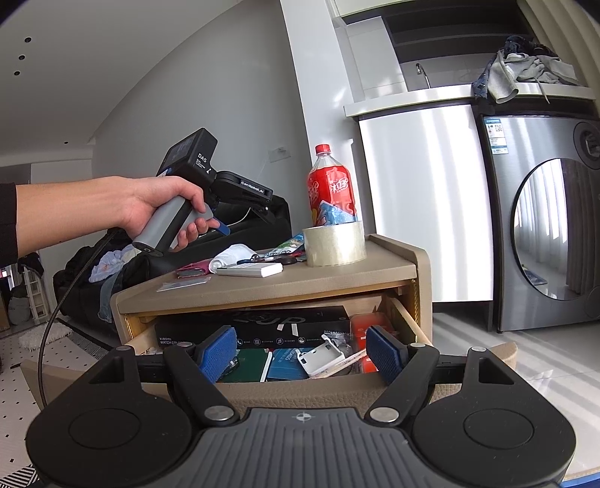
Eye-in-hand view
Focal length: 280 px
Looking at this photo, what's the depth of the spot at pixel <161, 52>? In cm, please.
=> 195.8 cm.
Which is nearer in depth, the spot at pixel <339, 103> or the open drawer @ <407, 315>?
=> The open drawer @ <407, 315>.
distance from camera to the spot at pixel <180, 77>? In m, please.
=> 2.069 m.
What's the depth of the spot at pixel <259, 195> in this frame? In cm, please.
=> 35.9 cm.
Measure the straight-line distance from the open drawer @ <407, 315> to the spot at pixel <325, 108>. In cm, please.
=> 113.8 cm.
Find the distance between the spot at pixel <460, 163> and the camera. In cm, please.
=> 82.8 cm.
